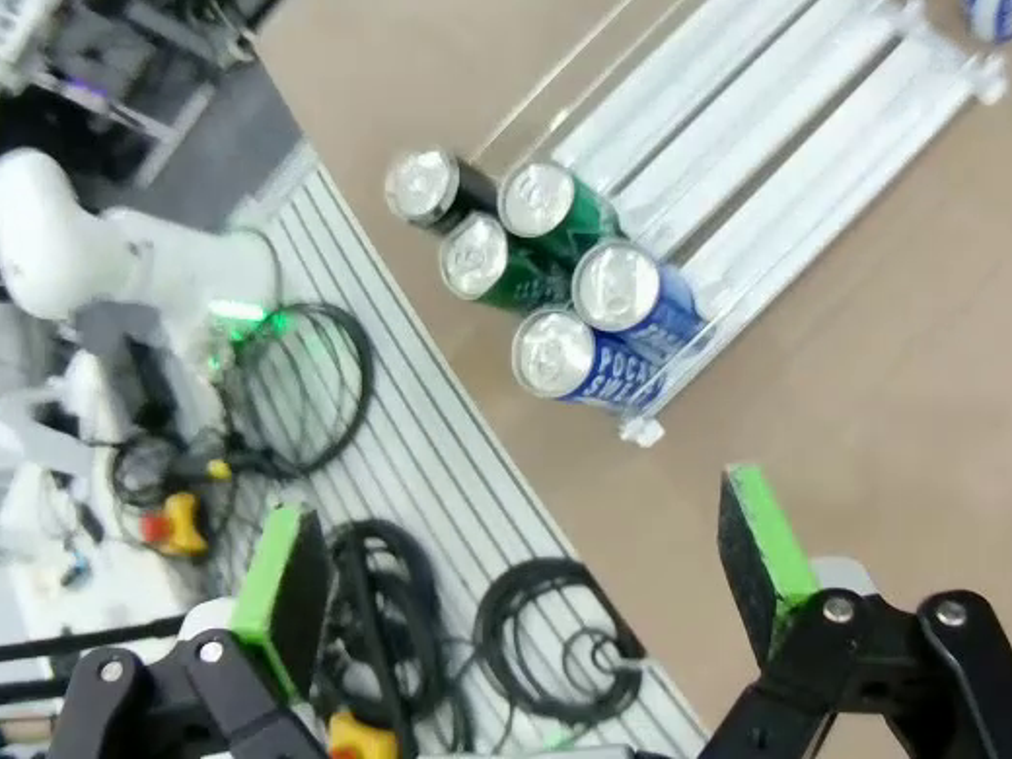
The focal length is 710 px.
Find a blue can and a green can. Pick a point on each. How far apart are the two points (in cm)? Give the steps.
Blue can: pixel (633, 296), depth: about 38.6 cm
Green can: pixel (545, 205), depth: about 41.9 cm
Offset in the image plane: about 7.4 cm
Depth offset = 41.9 - 38.6 = 3.3 cm
Distance = sqrt(offset in the image plane^2 + depth offset^2) = sqrt(7.4^2 + 3.3^2) = 8.1 cm
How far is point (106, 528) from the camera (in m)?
0.907
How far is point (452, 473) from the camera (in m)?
0.748
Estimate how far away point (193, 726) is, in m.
0.083
